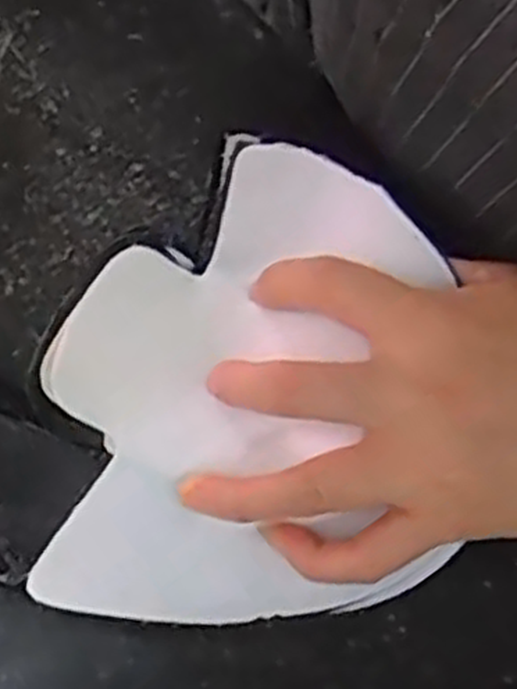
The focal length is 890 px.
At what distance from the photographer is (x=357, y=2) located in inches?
11.13

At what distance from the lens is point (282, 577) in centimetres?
29.0

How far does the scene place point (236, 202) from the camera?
33.8 centimetres

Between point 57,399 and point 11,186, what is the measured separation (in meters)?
0.103

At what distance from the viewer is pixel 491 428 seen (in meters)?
0.258

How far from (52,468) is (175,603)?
62 mm

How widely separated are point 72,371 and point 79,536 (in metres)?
0.057

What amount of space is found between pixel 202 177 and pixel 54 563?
0.538ft

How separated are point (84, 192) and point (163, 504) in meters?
0.136

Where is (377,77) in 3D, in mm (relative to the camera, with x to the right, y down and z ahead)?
(38, -87, 306)

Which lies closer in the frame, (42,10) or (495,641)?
(495,641)

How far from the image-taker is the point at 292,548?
0.285 meters

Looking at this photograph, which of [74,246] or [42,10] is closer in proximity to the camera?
[74,246]

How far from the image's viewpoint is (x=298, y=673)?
0.961 ft

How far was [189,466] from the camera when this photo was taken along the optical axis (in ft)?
0.977

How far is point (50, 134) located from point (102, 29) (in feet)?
0.189

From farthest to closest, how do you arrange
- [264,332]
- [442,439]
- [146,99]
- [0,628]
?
[146,99] > [264,332] > [0,628] > [442,439]

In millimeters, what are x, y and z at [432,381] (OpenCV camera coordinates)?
(49, 11, 264)

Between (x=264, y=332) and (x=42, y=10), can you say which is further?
(x=42, y=10)

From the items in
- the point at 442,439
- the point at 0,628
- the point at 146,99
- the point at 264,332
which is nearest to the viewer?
the point at 442,439

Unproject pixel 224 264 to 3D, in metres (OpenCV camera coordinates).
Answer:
(-0.013, -0.029, 0.326)

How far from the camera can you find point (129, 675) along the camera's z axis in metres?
0.287

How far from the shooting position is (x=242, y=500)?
281 millimetres
